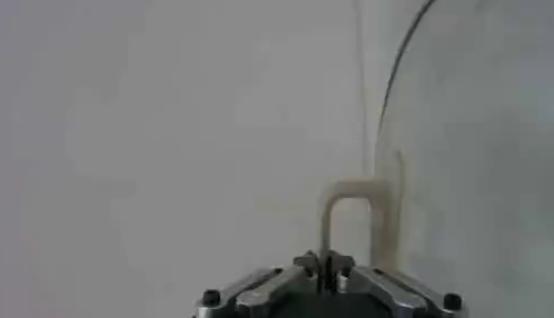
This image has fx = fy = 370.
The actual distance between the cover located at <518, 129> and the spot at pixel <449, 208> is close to 0.130m.
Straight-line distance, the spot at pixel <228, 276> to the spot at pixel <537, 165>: 0.501m.
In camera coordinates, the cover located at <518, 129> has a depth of 0.226m.
